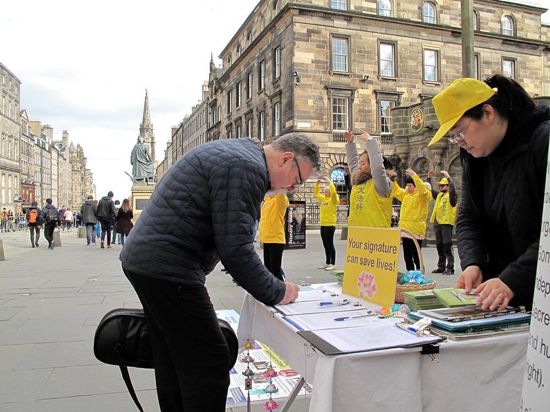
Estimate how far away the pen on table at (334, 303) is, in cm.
264.6
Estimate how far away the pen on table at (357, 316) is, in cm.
228.7
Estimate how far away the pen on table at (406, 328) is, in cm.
203.5
